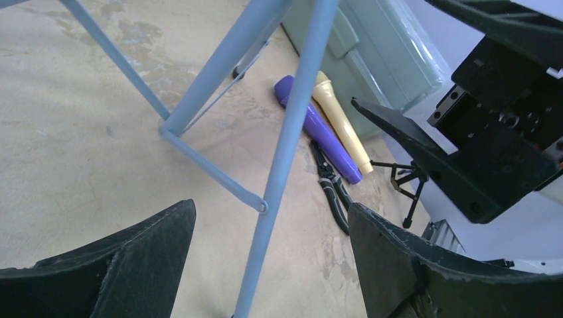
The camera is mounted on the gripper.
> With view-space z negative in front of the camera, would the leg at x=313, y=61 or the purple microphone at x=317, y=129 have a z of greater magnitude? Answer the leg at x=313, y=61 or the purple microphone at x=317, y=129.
the purple microphone
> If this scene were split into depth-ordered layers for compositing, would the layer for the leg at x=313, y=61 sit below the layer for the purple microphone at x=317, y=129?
no
